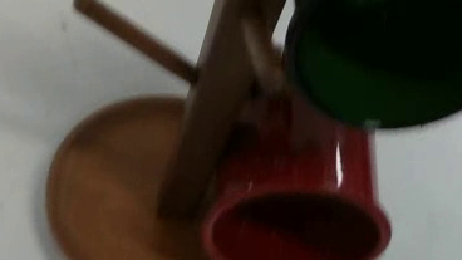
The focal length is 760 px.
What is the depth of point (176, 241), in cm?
44.6
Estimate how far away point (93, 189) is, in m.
0.445
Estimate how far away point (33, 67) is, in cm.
47.6
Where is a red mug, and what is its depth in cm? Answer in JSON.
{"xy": [295, 214], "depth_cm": 45.1}
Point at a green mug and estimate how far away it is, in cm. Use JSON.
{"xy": [412, 20], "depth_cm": 33.3}
